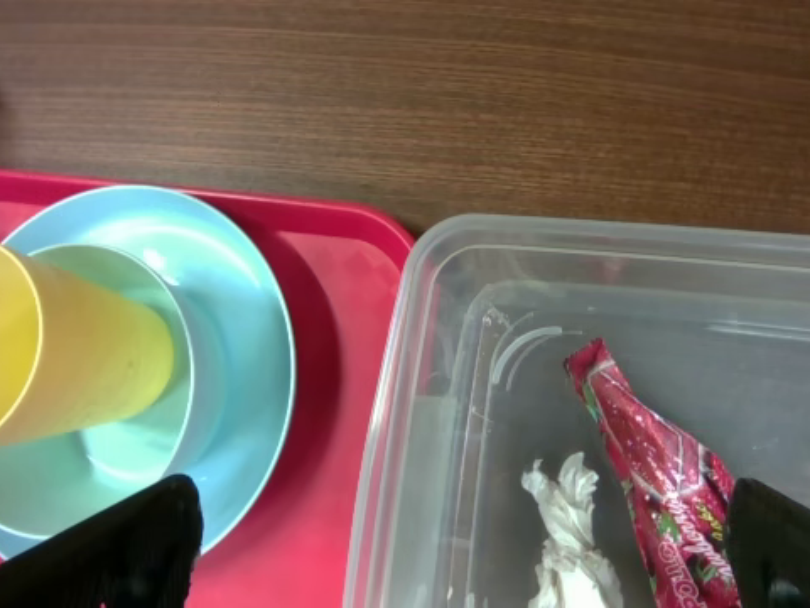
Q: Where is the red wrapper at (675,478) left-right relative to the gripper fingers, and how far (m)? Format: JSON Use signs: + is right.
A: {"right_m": 0.083}
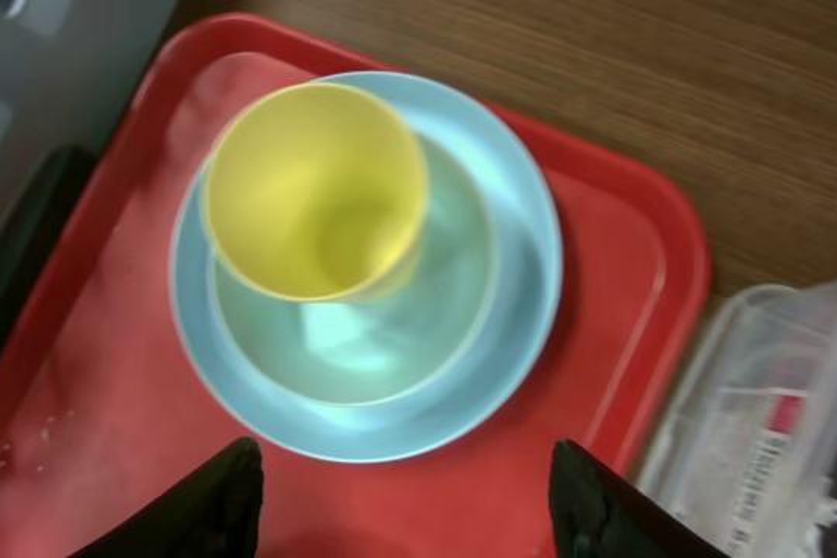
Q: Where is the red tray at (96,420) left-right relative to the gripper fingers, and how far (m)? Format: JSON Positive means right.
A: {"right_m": -0.162}
